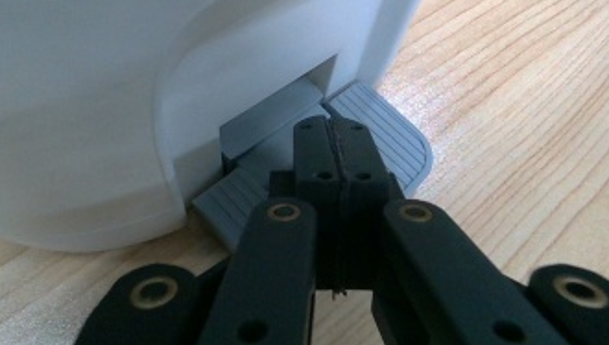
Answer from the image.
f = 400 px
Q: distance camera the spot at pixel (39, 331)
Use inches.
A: 3.8 inches.
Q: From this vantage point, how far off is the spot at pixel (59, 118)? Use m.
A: 0.056 metres.
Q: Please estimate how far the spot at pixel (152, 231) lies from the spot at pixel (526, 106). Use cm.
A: 13.8 centimetres.
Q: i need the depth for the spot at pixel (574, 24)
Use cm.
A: 18.0 centimetres.
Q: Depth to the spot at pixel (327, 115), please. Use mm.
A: 124 millimetres.
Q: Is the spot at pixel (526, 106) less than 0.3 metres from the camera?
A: Yes.
